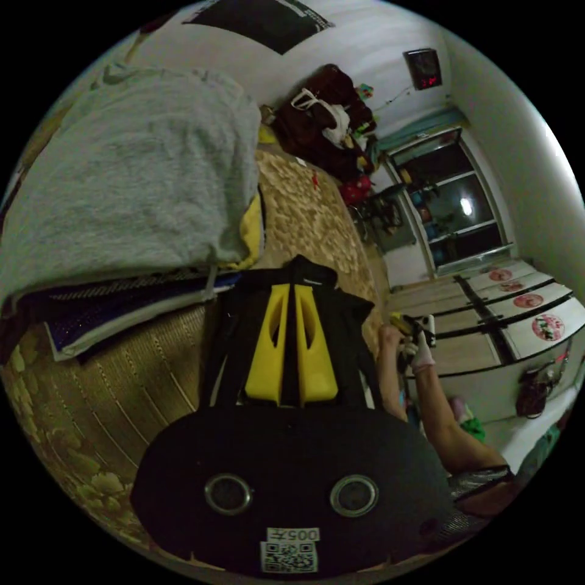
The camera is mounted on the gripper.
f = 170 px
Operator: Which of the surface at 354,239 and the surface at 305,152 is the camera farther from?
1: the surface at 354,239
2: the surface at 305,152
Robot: 2
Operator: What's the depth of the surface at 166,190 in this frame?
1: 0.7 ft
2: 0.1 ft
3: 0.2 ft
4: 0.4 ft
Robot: 4
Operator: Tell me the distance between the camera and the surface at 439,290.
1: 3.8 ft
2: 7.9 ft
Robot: 2
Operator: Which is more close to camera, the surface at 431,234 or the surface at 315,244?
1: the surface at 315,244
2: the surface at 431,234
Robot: 1
